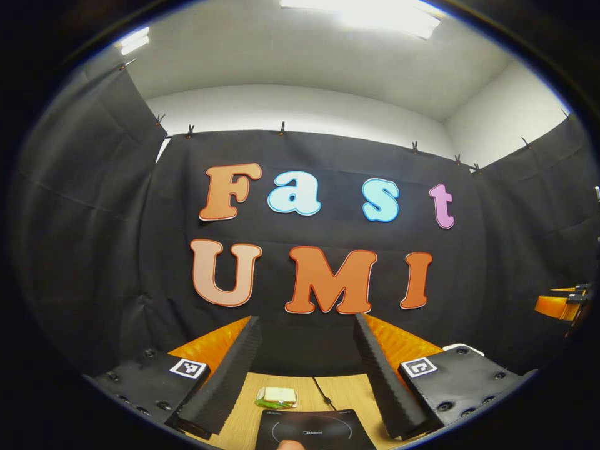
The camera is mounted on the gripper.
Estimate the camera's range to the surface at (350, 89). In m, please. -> 1.943 m
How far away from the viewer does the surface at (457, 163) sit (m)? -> 1.003 m
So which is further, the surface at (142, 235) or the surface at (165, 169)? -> the surface at (165, 169)
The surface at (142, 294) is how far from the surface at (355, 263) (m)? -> 0.966 m
